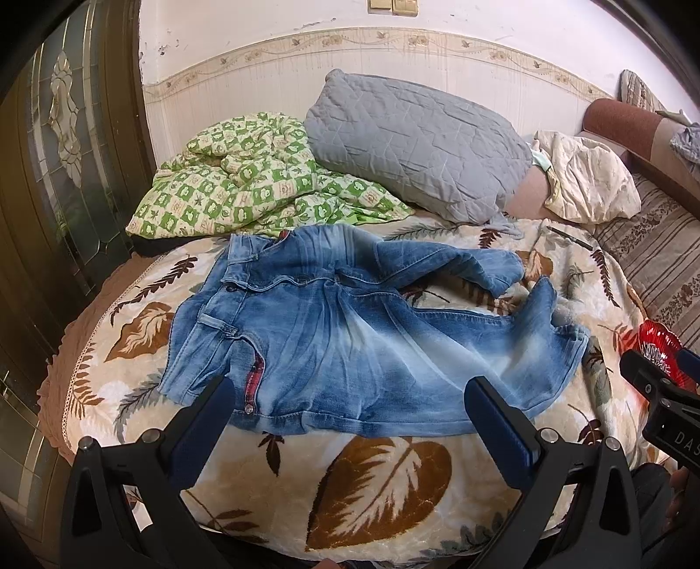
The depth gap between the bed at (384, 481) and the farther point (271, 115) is 17.4in.
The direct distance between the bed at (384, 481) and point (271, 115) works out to 34.9in.
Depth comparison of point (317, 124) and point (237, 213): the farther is point (317, 124).
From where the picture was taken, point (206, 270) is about 18.4in away.
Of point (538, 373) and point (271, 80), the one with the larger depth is point (271, 80).
